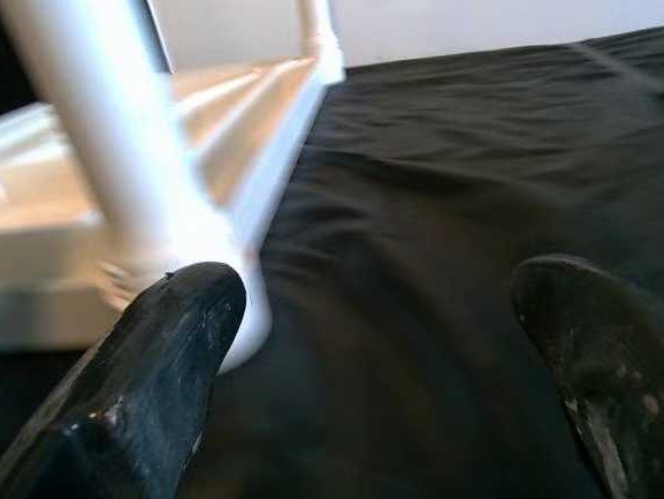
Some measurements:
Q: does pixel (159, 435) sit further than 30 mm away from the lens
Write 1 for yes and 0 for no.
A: 1
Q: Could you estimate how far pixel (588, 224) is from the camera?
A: 228 mm or so.
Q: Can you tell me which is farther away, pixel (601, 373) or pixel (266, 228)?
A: Pixel (266, 228) is deeper.
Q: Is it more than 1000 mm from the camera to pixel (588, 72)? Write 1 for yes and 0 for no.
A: 0
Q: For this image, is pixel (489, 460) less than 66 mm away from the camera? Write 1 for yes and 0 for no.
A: 0
